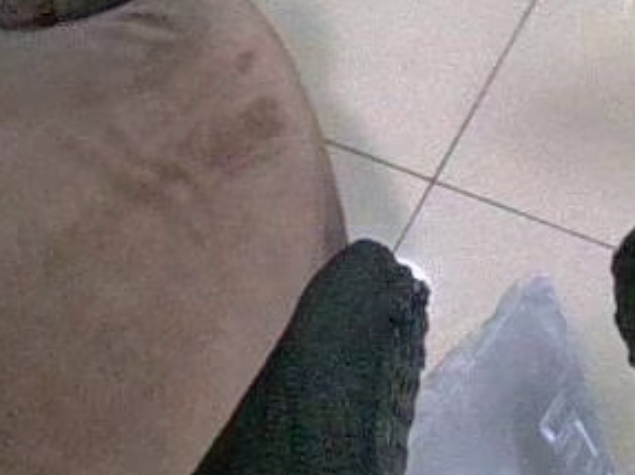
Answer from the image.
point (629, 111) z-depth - 89.0 cm.
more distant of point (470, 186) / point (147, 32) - Point (470, 186).
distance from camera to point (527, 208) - 86.0 cm.
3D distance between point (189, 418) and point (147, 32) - 23.8 cm.
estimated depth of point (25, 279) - 44.1 cm.
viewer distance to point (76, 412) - 41.0 cm.
